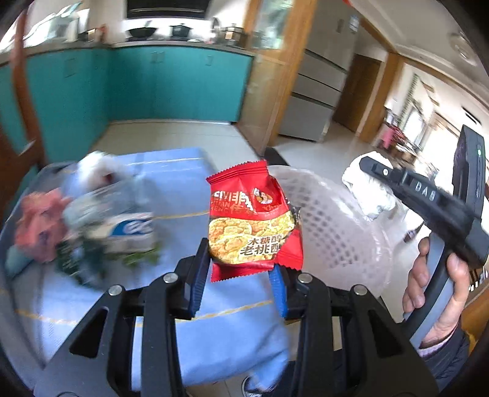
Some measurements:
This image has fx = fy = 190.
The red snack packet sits 11.3 cm from the camera.
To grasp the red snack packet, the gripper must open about 5.3 cm.
